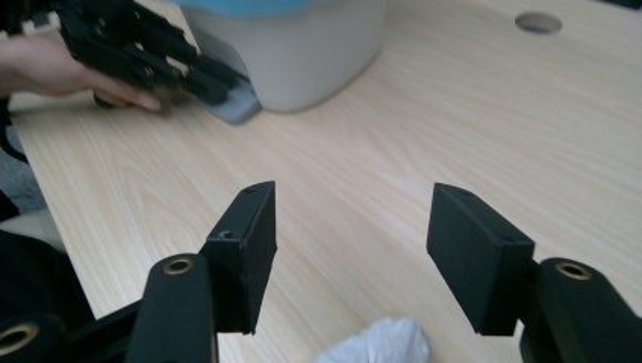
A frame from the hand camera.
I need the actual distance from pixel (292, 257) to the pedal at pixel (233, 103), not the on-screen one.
16.9 cm
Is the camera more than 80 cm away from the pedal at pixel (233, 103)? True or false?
false
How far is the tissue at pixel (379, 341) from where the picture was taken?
19.3 cm
